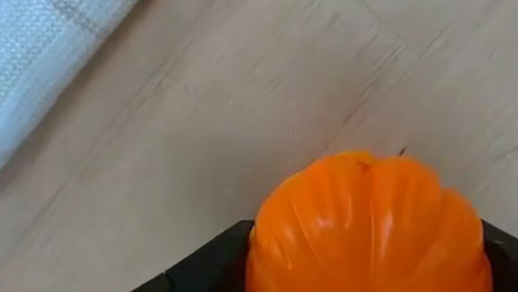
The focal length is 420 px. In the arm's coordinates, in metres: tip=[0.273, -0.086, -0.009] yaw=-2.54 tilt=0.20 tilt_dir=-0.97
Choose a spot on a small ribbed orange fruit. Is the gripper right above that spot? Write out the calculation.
Small ribbed orange fruit: at (370, 268)
Where the gripper would land: (348, 238)
Gap right in the image ≈ 0.000 m
Gap up in the image ≈ 0.007 m, ignoring height (the point only appears below the landing spot because of the viewpoint)
Image right, in the arm's axes = (cos(yaw), sin(yaw)) = (cos(-2.54), sin(-2.54)) = (-0.824, -0.566)
Image up, in the arm's axes = (-sin(yaw), cos(yaw)) = (0.566, -0.824)
Move = gap right · image right + gap up · image up = 0.000 · (-0.824, -0.566) + 0.007 · (0.566, -0.824) = (0.004, -0.006) m
Goal = tip + move = (0.273, -0.086) + (0.004, -0.006) = (0.277, -0.092) m
Distance to move = √(0.004² + (-0.006)²) = 0.007 m
Lined up (within 0.02 m)? 0.007 < 0.02, so yes
